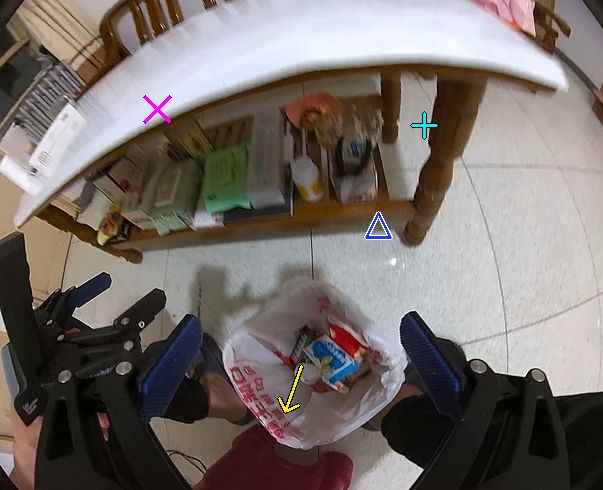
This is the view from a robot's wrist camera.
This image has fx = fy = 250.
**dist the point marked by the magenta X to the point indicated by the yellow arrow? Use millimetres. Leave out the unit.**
467

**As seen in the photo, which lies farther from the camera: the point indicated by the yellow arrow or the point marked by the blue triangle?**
point marked by the blue triangle

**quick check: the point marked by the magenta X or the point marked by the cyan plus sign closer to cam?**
point marked by the magenta X

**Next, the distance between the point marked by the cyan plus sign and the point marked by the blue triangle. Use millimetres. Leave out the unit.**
428

